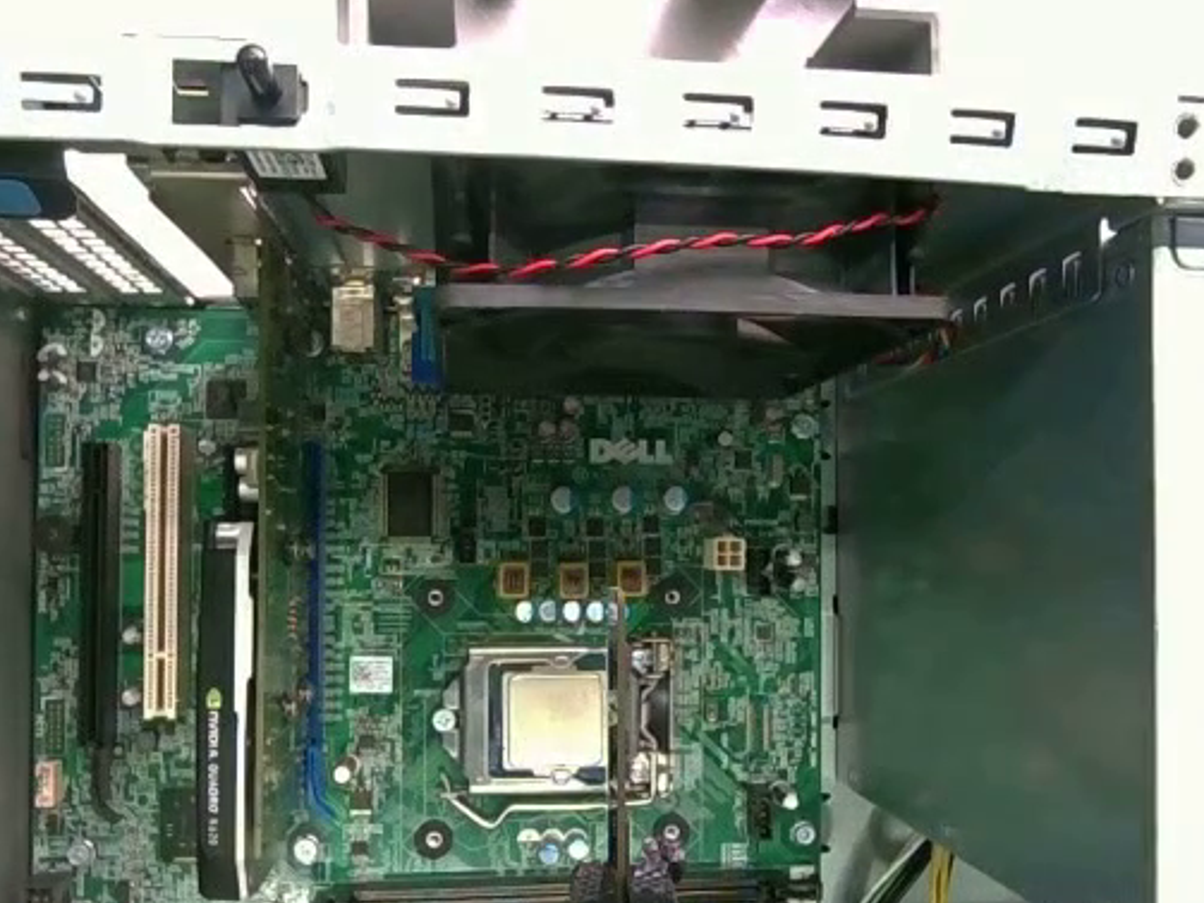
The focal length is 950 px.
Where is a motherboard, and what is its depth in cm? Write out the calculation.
Position in the image: (369, 623)
Edge pixels: (37, 663), (816, 703)
Size in the image = √((816 − 37)² + (703 − 663)²) = 780 px
Real size ≈ 24.3 cm
Depth = focal length × real size / size in the image = 950 × 24.3 / 780 = 29.6 cm
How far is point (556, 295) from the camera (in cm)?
15.7
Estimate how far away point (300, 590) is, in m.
0.263
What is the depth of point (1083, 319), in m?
0.191
